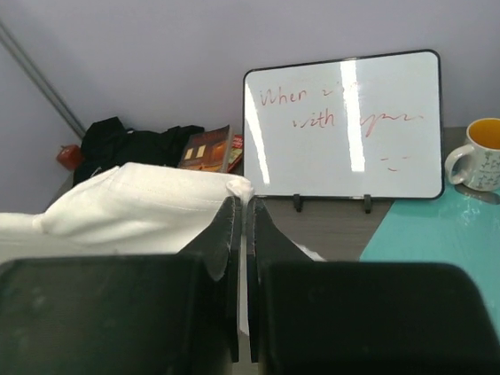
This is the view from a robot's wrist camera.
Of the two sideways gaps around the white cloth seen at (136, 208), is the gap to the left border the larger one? No.
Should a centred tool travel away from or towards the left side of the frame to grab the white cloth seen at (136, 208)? Towards.
